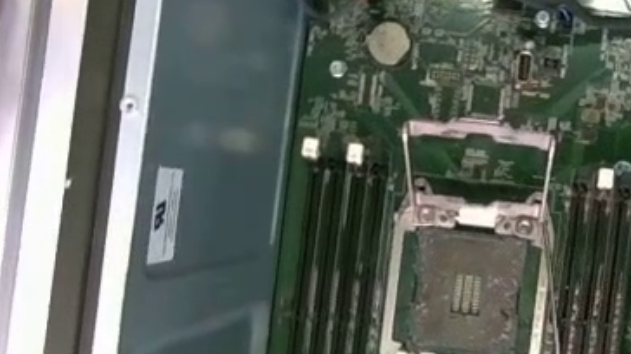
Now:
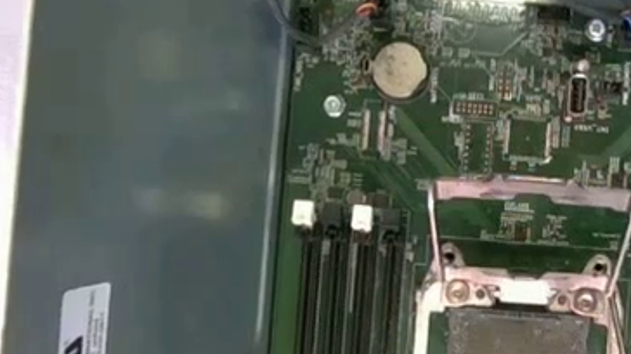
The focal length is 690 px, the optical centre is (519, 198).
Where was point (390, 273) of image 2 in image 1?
[375, 199]
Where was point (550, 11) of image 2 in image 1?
[507, 2]
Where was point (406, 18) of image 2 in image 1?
[395, 3]
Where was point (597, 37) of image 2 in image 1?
[543, 24]
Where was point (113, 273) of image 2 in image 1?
[184, 165]
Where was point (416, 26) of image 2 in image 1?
[403, 10]
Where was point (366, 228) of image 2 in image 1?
[358, 161]
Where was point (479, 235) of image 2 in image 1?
[445, 173]
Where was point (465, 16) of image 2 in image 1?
[441, 4]
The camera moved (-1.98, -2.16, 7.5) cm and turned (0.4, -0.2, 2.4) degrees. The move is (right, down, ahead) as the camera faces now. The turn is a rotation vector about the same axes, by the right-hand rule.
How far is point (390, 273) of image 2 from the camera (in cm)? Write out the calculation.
In image 1: (375, 199)
Lens distortion: small
Corrected for the turn = (375, 199) rotated by (-0.4, 0.2, -2.4) degrees = (378, 210)
Parallax in y = 210 − 273 = -63 px
Pixels from centre = 210 − 198 = 12 px
Depth = (focal length × move down − pixels from centre × move ahead) ÷ parallax = (690 × (-2.16) − 12 × 7.5) ÷ (-63) = (-1490.4 − 90) ÷ (-63) = -1580.4 ÷ (-63) = 25.1 cm
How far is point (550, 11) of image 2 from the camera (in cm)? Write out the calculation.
In image 1: (507, 2)
Lens distortion: small
Corrected for the turn = (507, 2) rotated by (-0.4, 0.2, -2.4) degrees = (501, 8)
Parallax in x = 501 − 550 = -49 px
Pixels from centre = 501 − 519 = -18 px
Depth = (focal length × move right − pixels from centre × move ahead) ÷ parallax = (690 × (-1.98) − (-18) × 7.5) ÷ (-49) = (-1366.2 − (-135)) ÷ (-49) = -1231.2 ÷ (-49) = 25.1 cm
